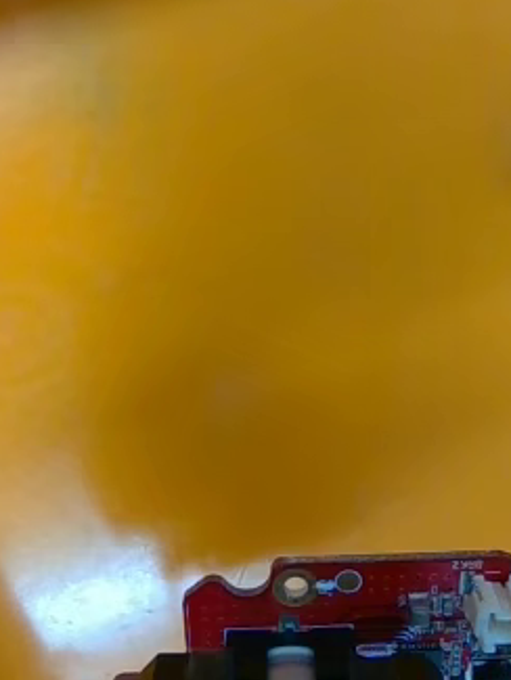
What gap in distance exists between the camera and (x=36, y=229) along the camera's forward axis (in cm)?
13.7

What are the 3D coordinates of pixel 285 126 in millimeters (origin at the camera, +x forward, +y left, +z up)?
(136, -5, 36)

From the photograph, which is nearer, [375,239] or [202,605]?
[202,605]

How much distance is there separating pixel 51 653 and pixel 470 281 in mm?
115

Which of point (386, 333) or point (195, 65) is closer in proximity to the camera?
point (195, 65)

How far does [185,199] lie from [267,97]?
0.02m

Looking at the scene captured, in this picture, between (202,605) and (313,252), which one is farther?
(313,252)

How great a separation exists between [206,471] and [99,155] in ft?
0.21

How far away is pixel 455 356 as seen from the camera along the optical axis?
16.2 centimetres

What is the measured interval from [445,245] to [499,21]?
0.04 meters

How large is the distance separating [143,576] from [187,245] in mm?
71

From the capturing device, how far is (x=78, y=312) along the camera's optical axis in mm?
144

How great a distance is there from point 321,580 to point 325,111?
0.07 metres

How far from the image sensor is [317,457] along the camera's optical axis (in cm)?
16.6

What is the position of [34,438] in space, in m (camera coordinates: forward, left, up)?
(0.154, 0.040, -0.018)

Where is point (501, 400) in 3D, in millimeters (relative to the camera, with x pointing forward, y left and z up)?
(169, -51, -12)

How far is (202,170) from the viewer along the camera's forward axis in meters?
0.14

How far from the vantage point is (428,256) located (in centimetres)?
15.2

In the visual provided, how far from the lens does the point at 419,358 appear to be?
0.528 ft

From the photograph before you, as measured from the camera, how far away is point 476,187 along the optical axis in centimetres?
14.7

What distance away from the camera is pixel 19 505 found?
15.9 cm
